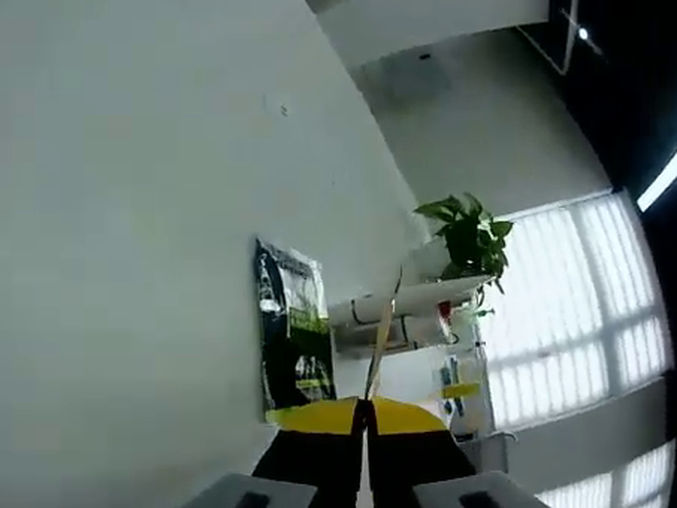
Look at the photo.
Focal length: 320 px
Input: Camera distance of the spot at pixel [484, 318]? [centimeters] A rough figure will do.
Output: Somewhere near 229 centimeters.
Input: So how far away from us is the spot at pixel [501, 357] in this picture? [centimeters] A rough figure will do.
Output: The spot at pixel [501, 357] sits about 216 centimeters away.
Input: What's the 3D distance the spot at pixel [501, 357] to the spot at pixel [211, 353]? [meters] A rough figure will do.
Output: Just about 2.52 meters.
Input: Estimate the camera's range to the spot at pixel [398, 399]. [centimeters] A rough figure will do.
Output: It's 50 centimeters away.
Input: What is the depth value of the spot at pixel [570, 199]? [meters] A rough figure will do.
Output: Its depth is about 2.16 meters.
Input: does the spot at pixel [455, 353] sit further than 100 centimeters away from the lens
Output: Yes
